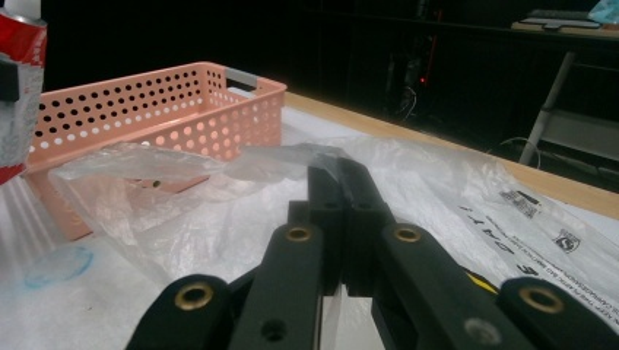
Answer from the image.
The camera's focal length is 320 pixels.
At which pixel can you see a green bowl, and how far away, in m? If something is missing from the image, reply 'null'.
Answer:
null
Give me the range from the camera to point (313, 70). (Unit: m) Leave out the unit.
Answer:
1.523
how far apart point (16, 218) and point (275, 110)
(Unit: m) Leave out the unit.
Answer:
0.298
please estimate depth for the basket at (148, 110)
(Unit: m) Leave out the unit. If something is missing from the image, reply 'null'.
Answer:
0.487
